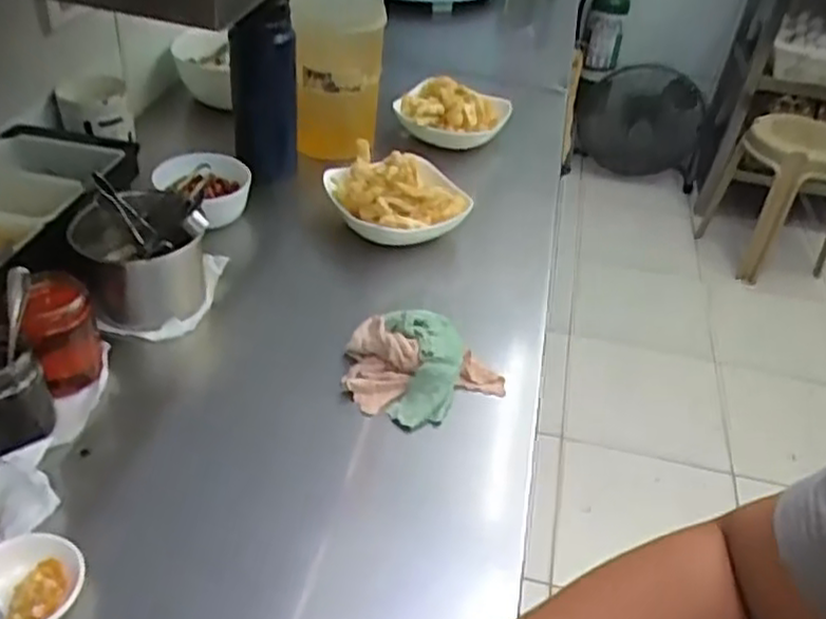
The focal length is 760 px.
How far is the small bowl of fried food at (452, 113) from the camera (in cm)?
104.6
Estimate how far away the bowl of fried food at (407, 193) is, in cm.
86.8
